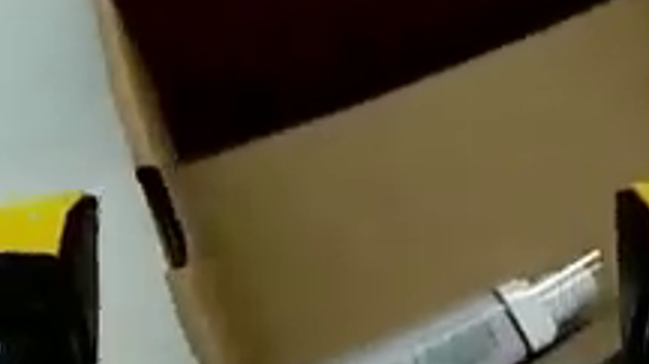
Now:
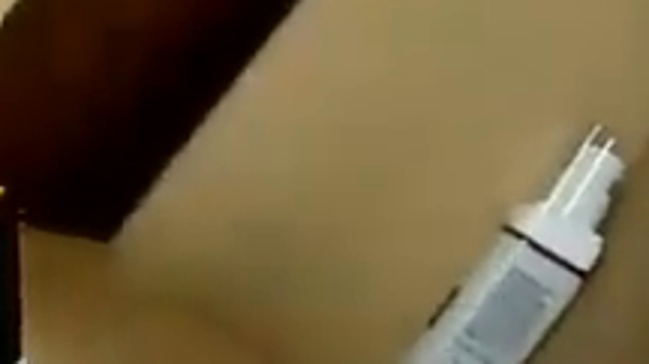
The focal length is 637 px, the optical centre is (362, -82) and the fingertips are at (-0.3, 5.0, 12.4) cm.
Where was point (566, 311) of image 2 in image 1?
out of view
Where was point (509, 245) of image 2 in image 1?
[490, 303]
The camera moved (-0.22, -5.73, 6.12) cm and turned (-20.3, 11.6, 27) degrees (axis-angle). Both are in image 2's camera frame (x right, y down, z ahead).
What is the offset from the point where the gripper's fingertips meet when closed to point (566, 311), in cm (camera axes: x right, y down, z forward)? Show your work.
Same point in image 1: out of view, so can't triangulate
Depth by eye ≈ 14.9 cm
Right of the camera ≈ 5.8 cm
Down from the camera ≈ 11.2 cm
Offset = (right, down, depth) − fingertips = (5.8, 11.2, 14.9) − (-0.3, 5.0, 12.4) = (6.1, 6.2, 2.5) cm
Between the fingers? no
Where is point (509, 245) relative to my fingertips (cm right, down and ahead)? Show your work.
Same point in image 1: (490, 303)
Lens distortion: noticeable, but triangulation still works here
With the camera's turn undone = (490, 303) rotated by (20.3, -11.6, -27) degrees = (444, -16)
Parallax in y = -16 − 245 = -261 px
Pixels from centre = -16 − (-82) = 66 px
Depth = (focal length × move down − pixels from centre × move ahead) ÷ parallax = (637 × (-5.73) − 66 × 6.12) ÷ (-261) = (-3650.01 − 403.92) ÷ (-261) = -4053.93 ÷ (-261) = 15.5 cm
Right of the camera ≈ 4.0 cm
Down from the camera ≈ 9.0 cm
Offset = (right, down, depth) − fingertips = (4.0, 9.0, 15.5) − (-0.3, 5.0, 12.4) = (4.3, 4.0, 3.1) cm
Between the fingers? no
